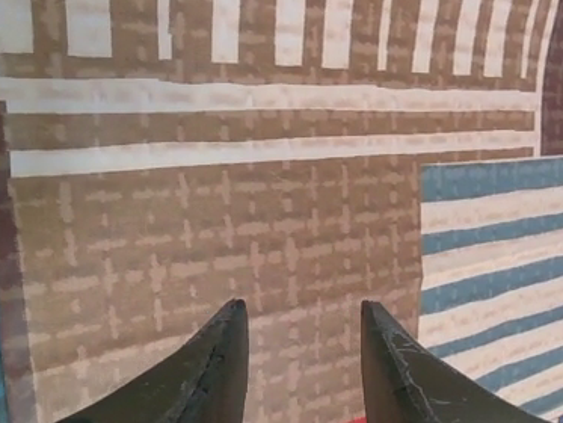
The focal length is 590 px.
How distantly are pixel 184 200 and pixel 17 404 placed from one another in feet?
0.26

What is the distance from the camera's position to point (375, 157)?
9.16 inches

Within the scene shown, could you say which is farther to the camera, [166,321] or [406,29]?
[406,29]

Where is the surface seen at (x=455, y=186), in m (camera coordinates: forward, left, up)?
(0.259, -0.077, 0.011)

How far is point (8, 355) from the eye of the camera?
0.550 feet

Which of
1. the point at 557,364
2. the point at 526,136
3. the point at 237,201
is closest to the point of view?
the point at 237,201

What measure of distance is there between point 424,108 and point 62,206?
0.487 ft

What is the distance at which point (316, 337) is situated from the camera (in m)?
0.23

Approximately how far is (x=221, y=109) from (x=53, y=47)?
2.09 inches

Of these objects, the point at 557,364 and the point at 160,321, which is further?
the point at 557,364

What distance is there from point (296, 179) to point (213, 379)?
12.6 centimetres

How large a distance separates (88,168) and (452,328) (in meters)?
0.18

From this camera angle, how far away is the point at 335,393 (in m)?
0.23

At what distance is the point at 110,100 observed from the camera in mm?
176

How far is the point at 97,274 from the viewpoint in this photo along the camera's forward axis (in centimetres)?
17.9

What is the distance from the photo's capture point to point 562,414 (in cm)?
32.8

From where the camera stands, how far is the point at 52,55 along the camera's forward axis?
0.17 m

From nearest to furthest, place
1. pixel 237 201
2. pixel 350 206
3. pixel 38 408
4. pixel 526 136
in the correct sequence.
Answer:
pixel 38 408 → pixel 237 201 → pixel 350 206 → pixel 526 136

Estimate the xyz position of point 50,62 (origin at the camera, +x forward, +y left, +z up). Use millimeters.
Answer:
(167, 63, 41)

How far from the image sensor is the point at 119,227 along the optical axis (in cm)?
18.2

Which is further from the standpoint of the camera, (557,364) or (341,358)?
(557,364)

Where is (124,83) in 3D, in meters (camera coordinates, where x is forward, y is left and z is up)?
(0.178, 0.046, 0.038)

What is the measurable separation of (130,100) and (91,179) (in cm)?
2.6
